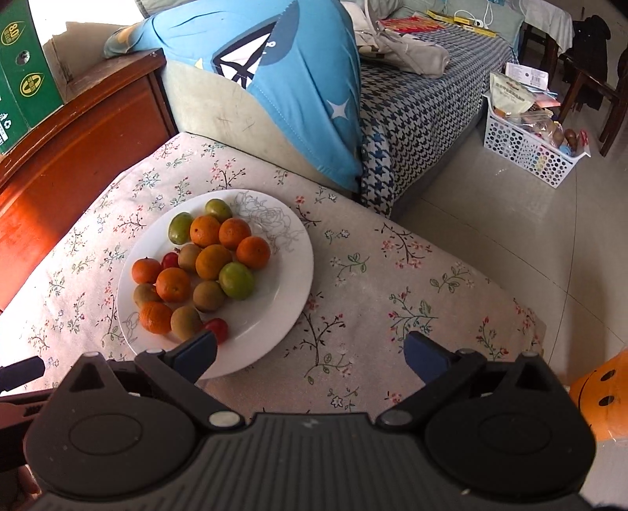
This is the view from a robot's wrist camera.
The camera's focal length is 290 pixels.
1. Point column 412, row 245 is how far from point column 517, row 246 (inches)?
Roughly 24.6 inches.
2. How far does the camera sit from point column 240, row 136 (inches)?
Roughly 13.7 inches.
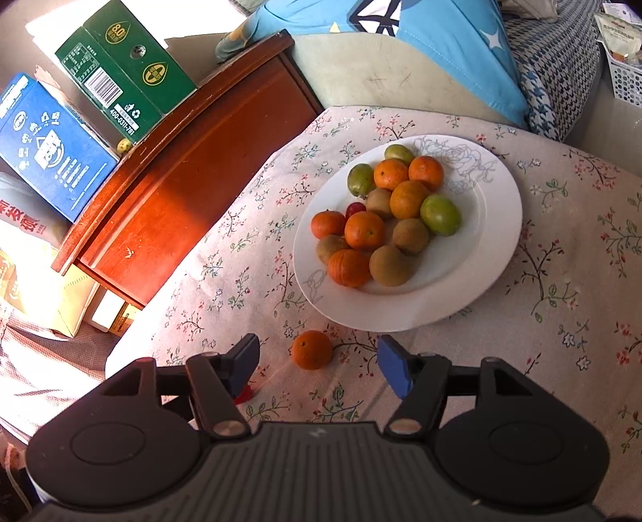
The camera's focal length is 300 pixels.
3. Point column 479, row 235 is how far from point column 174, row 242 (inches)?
Roughly 15.9 inches.
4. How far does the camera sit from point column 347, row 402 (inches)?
Roughly 7.5 inches.
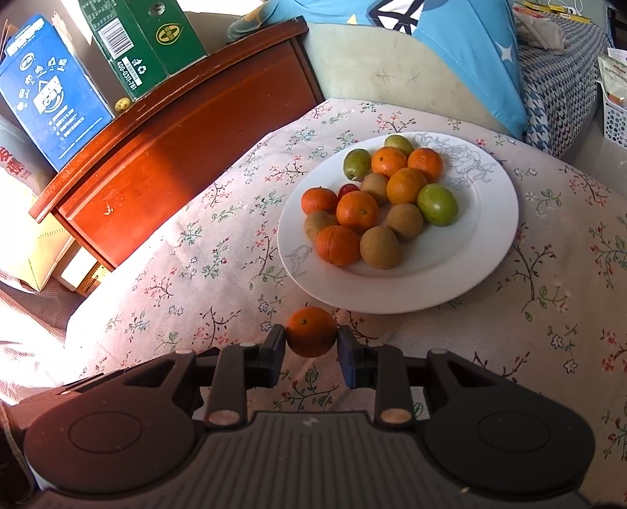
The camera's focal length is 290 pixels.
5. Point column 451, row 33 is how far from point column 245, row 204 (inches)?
Roughly 11.8 inches.
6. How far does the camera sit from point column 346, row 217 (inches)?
Roughly 8.5 inches.
